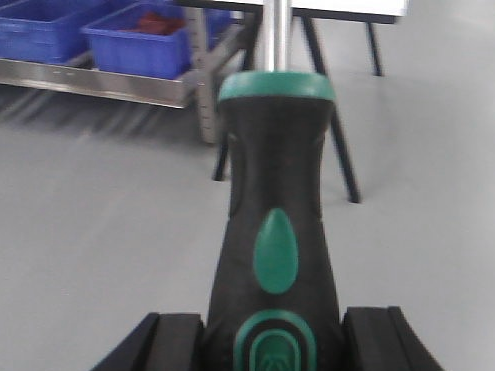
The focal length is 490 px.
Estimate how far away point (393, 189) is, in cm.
186.1
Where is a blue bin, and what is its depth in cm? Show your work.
Location: (121, 52)
Edge pixels: (89, 41), (188, 41)
Size in the image = 188 - 89 = 99 px
True size ≈ 34.8 cm
Distance = focal length × true size / size in the image = 490 × 34.8 / 99 = 172.2 cm
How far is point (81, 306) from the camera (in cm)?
148.3
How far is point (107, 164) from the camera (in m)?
2.000
